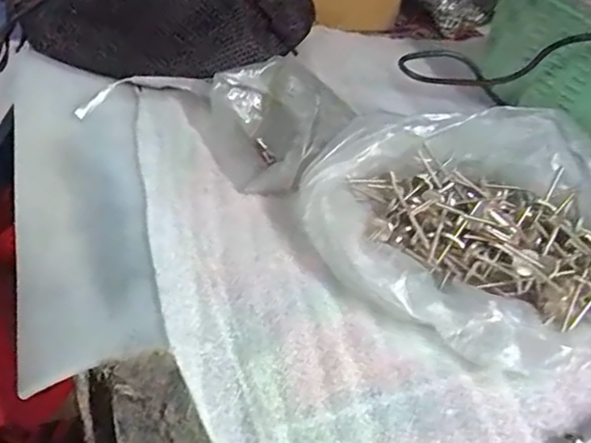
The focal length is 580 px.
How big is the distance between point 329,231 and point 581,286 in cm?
13.7

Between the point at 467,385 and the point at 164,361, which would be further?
the point at 467,385

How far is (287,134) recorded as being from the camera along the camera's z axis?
426 millimetres

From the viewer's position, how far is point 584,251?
33.7cm

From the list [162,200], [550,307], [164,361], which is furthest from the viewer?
[162,200]

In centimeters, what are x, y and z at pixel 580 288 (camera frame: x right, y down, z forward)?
(15.1, 3.6, 31.6)

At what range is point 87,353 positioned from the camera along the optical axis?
0.910 ft

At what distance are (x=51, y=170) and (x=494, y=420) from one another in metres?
0.306

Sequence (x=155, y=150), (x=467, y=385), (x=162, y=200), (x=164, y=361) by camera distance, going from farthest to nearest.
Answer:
(x=155, y=150), (x=162, y=200), (x=467, y=385), (x=164, y=361)

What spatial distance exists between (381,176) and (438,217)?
0.054 metres

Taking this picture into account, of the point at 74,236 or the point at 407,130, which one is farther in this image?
the point at 407,130

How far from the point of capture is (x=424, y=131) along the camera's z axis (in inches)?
14.91

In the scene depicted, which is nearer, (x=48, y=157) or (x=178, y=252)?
(x=178, y=252)

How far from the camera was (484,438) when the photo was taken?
10.53 inches

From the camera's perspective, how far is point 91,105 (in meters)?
0.426

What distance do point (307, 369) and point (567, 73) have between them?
304 mm

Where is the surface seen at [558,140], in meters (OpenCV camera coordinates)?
(0.166, -0.052, 0.376)

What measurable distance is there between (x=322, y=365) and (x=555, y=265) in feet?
0.465

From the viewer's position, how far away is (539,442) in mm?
272

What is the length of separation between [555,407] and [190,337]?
0.596ft

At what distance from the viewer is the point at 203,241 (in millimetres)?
345

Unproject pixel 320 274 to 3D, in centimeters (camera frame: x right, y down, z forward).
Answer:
(1.4, 3.0, 33.2)

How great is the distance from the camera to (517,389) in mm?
293
